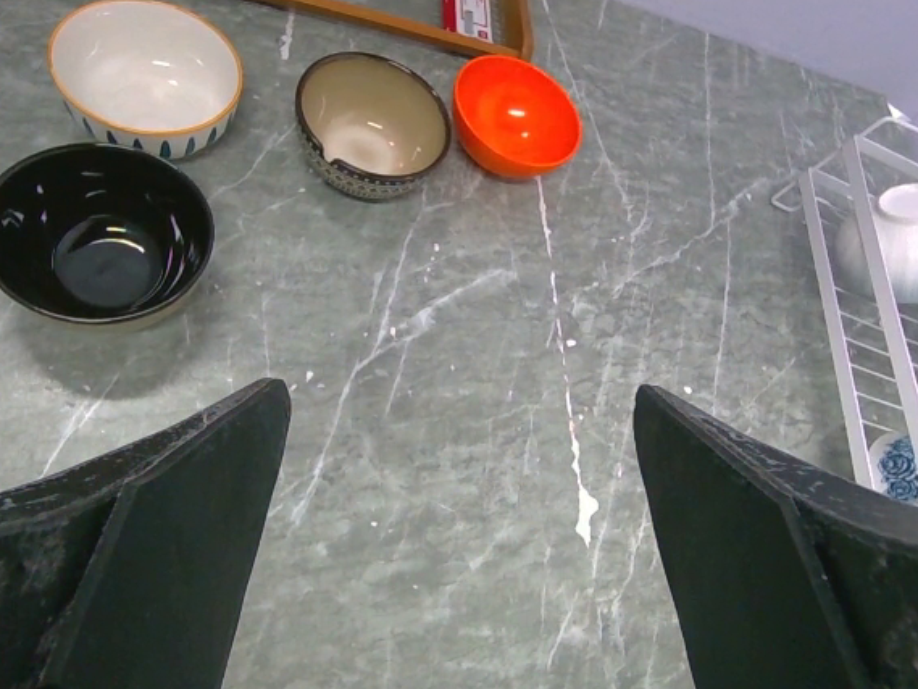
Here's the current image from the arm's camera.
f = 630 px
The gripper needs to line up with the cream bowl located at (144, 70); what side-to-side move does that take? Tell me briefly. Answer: 22.6cm left, approximately.
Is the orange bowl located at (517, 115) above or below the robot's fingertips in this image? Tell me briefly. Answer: In the image, the orange bowl located at (517, 115) is above the robot's fingertips.
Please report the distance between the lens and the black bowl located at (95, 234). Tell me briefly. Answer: Looks like 37.4cm.
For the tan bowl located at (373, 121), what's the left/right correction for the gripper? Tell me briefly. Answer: 7.6cm left, approximately.
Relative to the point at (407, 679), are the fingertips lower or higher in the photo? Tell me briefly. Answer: The fingertips are higher in the photo.
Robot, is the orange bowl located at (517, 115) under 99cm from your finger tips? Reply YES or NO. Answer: YES
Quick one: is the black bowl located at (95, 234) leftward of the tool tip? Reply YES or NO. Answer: YES
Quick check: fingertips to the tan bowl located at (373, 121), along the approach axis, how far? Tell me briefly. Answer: Close to 34.8cm.
